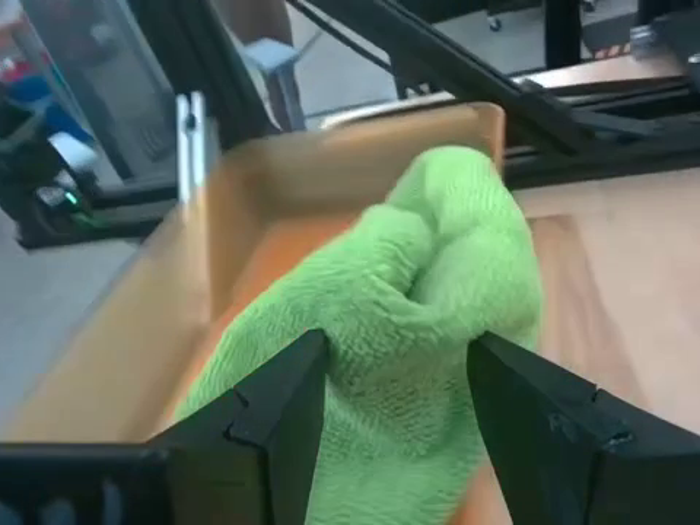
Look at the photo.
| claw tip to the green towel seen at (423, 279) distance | 2.0 centimetres |
